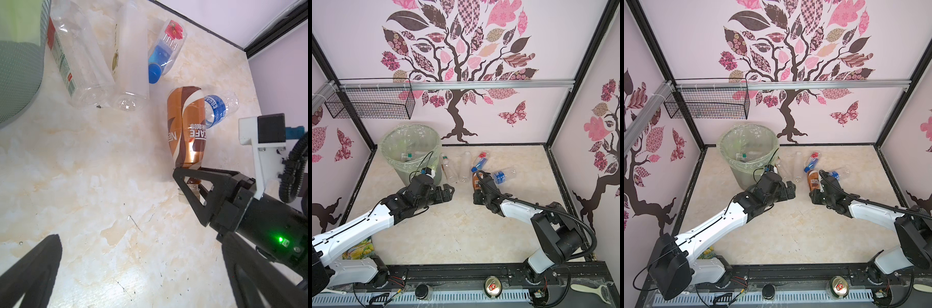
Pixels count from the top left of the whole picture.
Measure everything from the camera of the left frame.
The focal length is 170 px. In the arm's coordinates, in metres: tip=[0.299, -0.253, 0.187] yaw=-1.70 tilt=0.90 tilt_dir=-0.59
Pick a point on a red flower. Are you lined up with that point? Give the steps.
Red flower: at (174, 31)
Spot straight below the gripper: (77, 223)
Offset right in the picture ≈ 0.148 m
Offset up in the picture ≈ 0.346 m
Picture right, in the arm's axes = (cos(yaw), sin(yaw)) = (cos(-1.70), sin(-1.70)) = (-0.129, -0.992)
Picture up, in the arm's axes = (-sin(yaw), cos(yaw)) = (0.992, -0.129)
Move = offset right × picture right + offset up × picture up = 0.148 × (-0.129, -0.992) + 0.346 × (0.992, -0.129) = (0.324, -0.191) m
Target = tip + move = (0.299, -0.253) + (0.324, -0.191) = (0.623, -0.444) m
Length of the move = √(0.324² + (-0.191)²) = 0.376 m
Lined up (within 0.02 m)? 0.376 ≥ 0.02, so no
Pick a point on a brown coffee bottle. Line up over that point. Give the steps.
Brown coffee bottle: at (184, 125)
Spot straight below the gripper: (77, 223)
Offset right in the picture ≈ 0.118 m
Offset up in the picture ≈ 0.124 m
Picture right, in the arm's axes = (cos(yaw), sin(yaw)) = (cos(-1.70), sin(-1.70)) = (-0.129, -0.992)
Picture up, in the arm's axes = (-sin(yaw), cos(yaw)) = (0.992, -0.129)
Move = offset right × picture right + offset up × picture up = 0.118 × (-0.129, -0.992) + 0.124 × (0.992, -0.129) = (0.108, -0.133) m
Target = tip + move = (0.299, -0.253) + (0.108, -0.133) = (0.407, -0.386) m
Length of the move = √(0.108² + (-0.133)²) = 0.171 m
Lined up before the move (within 0.02 m)? 0.171 ≥ 0.02, so no
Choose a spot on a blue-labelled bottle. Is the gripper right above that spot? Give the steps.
Blue-labelled bottle: at (218, 107)
Spot straight below the gripper: (77, 223)
Offset right in the picture ≈ 0.249 m
Offset up in the picture ≈ 0.203 m
Picture right, in the arm's axes = (cos(yaw), sin(yaw)) = (cos(-1.70), sin(-1.70)) = (-0.129, -0.992)
Picture up, in the arm's axes = (-sin(yaw), cos(yaw)) = (0.992, -0.129)
Move = offset right × picture right + offset up × picture up = 0.249 × (-0.129, -0.992) + 0.203 × (0.992, -0.129) = (0.169, -0.273) m
Target = tip + move = (0.299, -0.253) + (0.169, -0.273) = (0.468, -0.526) m
Length of the move = √(0.169² + (-0.273)²) = 0.321 m
Lined up (within 0.02 m)? 0.321 ≥ 0.02, so no
